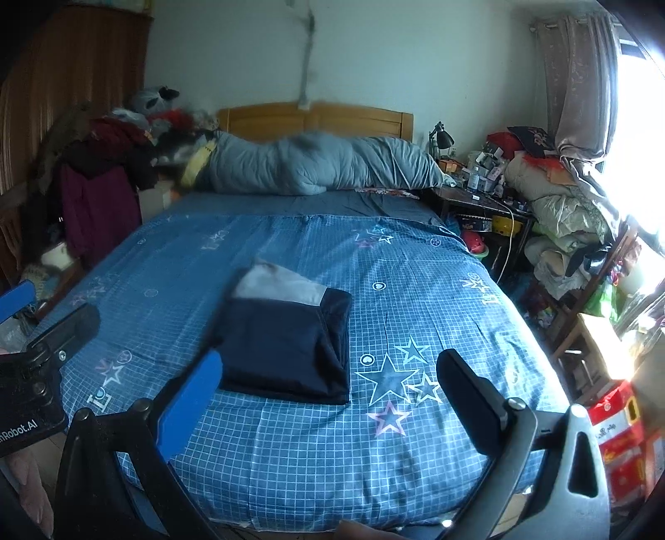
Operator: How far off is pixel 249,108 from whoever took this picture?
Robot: 58.4 in
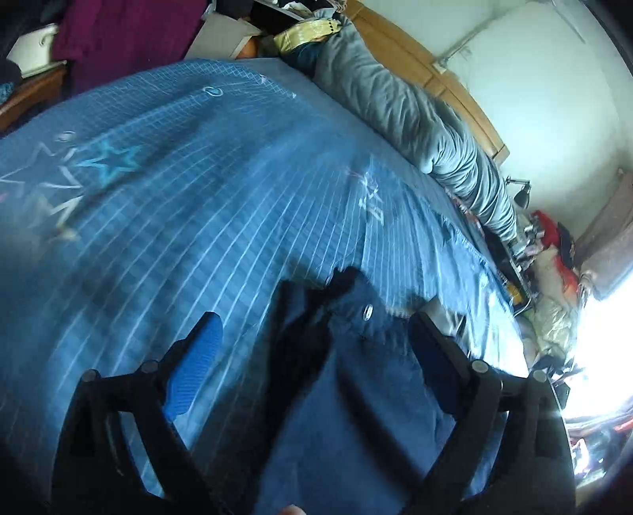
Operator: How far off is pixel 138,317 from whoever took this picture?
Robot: 4.0 in
